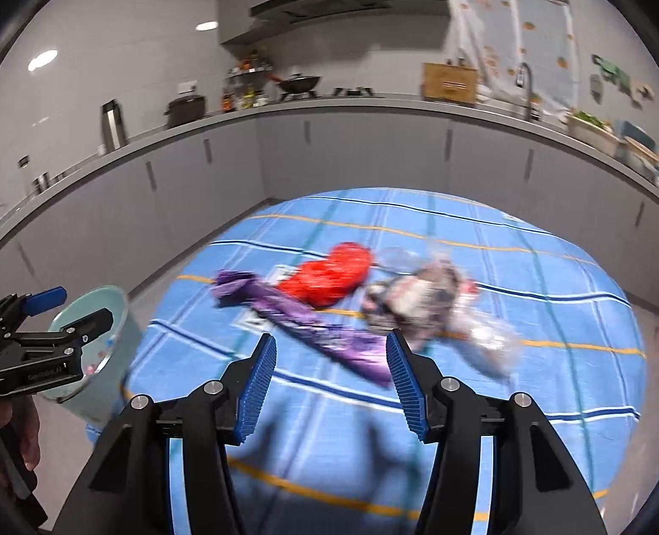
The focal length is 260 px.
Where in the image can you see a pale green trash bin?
(114, 374)

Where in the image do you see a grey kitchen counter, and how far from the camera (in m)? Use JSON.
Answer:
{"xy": [353, 105], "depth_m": 1.211}

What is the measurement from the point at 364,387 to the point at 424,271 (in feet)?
0.339

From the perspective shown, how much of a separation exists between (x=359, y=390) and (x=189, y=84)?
2.274m

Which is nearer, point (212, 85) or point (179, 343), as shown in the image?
point (179, 343)

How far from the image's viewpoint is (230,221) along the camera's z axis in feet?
5.459

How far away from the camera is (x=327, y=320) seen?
23.7 centimetres

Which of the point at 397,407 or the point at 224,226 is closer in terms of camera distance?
the point at 397,407

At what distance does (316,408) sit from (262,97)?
206.6cm

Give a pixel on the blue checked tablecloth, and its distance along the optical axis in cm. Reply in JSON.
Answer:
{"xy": [536, 378], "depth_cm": 15.8}

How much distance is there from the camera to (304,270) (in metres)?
0.243

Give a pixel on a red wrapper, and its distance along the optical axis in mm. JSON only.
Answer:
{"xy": [332, 275], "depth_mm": 244}

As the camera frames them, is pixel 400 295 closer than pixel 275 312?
Yes

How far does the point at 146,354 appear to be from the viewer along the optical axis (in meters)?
0.187

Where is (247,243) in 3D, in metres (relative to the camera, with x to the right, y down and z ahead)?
(-0.112, -0.034, 0.342)

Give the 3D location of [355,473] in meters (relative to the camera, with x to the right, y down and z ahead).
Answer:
(0.017, 0.130, 0.126)

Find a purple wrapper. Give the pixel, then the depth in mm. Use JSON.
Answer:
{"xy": [306, 324], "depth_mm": 207}

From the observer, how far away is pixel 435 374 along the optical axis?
0.082 m

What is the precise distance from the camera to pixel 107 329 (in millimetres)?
149

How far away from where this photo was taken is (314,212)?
0.404 meters

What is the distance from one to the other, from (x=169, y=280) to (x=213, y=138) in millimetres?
880

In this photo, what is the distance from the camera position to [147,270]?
1.187 m
